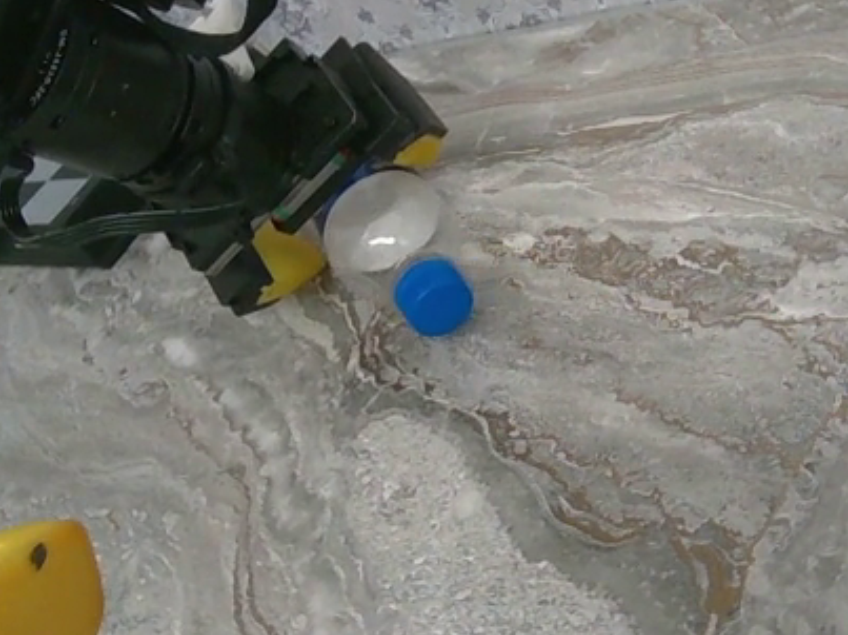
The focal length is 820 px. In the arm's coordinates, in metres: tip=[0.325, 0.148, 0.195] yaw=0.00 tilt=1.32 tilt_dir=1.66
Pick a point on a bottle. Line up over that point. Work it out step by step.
Bottle: pixel (390, 234)
Going straight down, the gripper lands: below the picture
Error right in the picture ≈ -0.097 m
Error up in the picture ≈ 0.243 m
Picture right, in the arm's axes = (cos(yaw), sin(yaw)) = (cos(0.00), sin(0.00)) = (1.000, 0.000)
Picture up, in the arm's axes = (-sin(yaw), cos(yaw)) = (0.000, 1.000)
Move = error right * picture right + error up * picture up = -0.097 * (1.000, 0.000) + 0.243 * (0.000, 1.000) = (-0.097, 0.243) m
New position = tip + move = (0.325, 0.148) + (-0.097, 0.243) = (0.228, 0.391) m
Length of the move = sqrt((-0.097)^2 + 0.243^2) = 0.262 m
Already lined up (within 0.02 m)? 0.262 >= 0.02, so no
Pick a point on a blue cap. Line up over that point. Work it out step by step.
Blue cap: pixel (432, 295)
Going straight down, the gripper lands: below the picture
Error right in the picture ≈ -0.078 m
Error up in the picture ≈ 0.204 m
Picture right, in the arm's axes = (cos(yaw), sin(yaw)) = (cos(0.00), sin(0.00)) = (1.000, 0.000)
Picture up, in the arm's axes = (-sin(yaw), cos(yaw)) = (0.000, 1.000)
Move = error right * picture right + error up * picture up = -0.078 * (1.000, 0.000) + 0.204 * (0.000, 1.000) = (-0.078, 0.204) m
New position = tip + move = (0.325, 0.148) + (-0.078, 0.204) = (0.247, 0.352) m
Length of the move = sqrt((-0.078)^2 + 0.204^2) = 0.218 m
Already lined up (within 0.02 m)? 0.218 >= 0.02, so no
